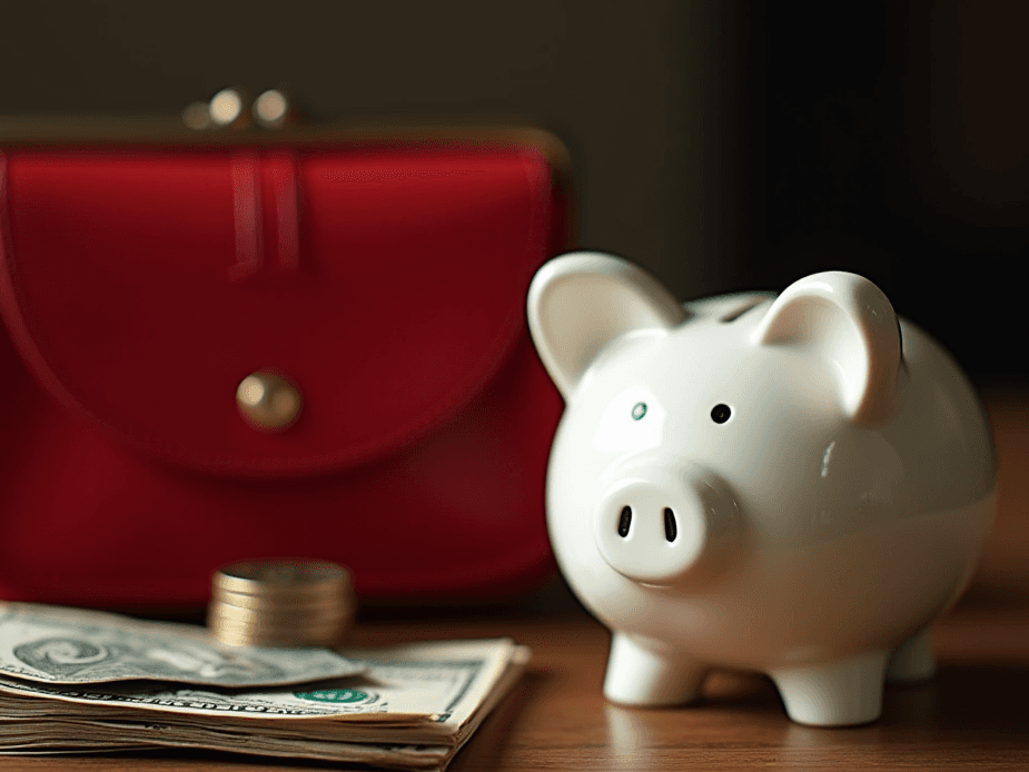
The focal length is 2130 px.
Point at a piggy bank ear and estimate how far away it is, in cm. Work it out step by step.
Location: (592, 310)
Edges: (532, 335), (659, 281)
Span in pixels = √((659 - 532)² + (335 - 281)²) = 138 px
True span ≈ 2.7 cm
Distance = focal length · true span / span in pixels = 2130 · 2.7 / 138 = 41.7 cm
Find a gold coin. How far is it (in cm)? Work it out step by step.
Location: (280, 603)
Edges: (210, 605), (355, 600)
Span in pixels = √((355 - 210)² + (605 - 600)²) = 145 px
True span ≈ 3.0 cm
Distance = focal length · true span / span in pixels = 2130 · 3.0 / 145 = 44.1 cm
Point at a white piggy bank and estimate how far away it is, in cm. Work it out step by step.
Location: (757, 483)
Edges: (532, 284), (931, 653)
Span in pixels = √((931 - 532)² + (653 - 284)²) = 543 px
True span ≈ 9.8 cm
Distance = focal length · true span / span in pixels = 2130 · 9.8 / 543 = 38.4 cm
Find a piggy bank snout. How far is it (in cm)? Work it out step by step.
Location: (664, 525)
Edges: (595, 534), (738, 516)
Span in pixels = √((738 - 595)² + (534 - 516)²) = 144 px
True span ≈ 2.5 cm
Distance = focal length · true span / span in pixels = 2130 · 2.5 / 144 = 37.0 cm
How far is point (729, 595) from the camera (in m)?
0.380
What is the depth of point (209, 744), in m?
0.372
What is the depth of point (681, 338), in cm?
39.7
